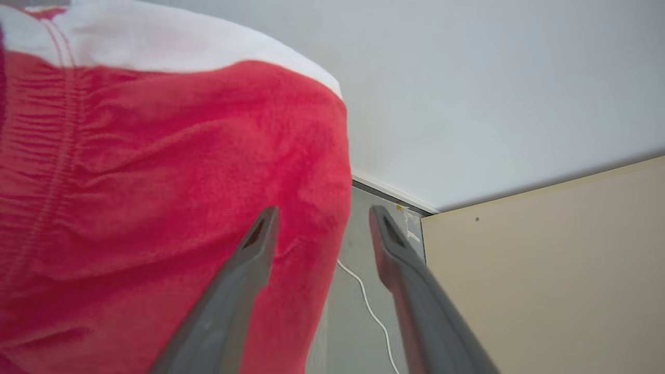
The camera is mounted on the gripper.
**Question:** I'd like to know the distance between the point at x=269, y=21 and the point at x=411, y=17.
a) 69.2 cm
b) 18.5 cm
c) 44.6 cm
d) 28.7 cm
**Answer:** b

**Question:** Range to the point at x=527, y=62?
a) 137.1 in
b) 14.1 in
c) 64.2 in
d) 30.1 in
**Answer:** b

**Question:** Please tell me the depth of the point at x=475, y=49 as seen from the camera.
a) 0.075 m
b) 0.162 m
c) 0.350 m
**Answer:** c

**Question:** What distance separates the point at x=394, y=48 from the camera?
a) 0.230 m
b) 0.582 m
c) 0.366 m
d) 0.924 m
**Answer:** c

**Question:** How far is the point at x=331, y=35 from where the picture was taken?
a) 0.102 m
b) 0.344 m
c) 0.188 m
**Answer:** b

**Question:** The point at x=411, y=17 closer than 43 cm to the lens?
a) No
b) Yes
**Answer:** b

